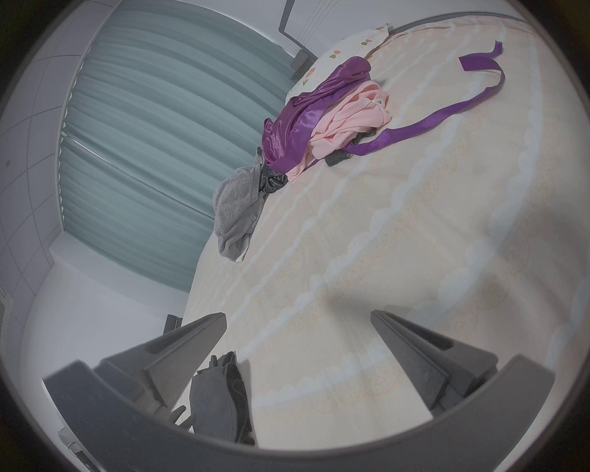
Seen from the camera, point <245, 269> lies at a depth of 317mm.
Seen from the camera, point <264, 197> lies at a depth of 428mm.
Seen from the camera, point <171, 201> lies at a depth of 1375mm.
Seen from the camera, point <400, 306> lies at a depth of 86mm.
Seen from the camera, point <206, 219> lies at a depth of 1591mm.
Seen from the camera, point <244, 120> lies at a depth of 1116mm.
